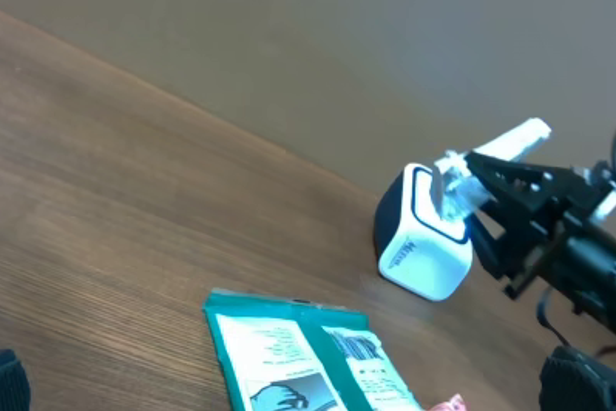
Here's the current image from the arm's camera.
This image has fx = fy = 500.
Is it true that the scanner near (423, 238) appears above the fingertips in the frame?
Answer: Yes.
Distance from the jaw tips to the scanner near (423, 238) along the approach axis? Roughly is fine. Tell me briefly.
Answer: 0.35 m from the fingertips.
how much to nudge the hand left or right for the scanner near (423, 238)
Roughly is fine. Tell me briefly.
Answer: Should be 0.13 m right.
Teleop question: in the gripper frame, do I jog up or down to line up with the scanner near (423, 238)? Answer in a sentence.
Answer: It's down in the gripper's frame.
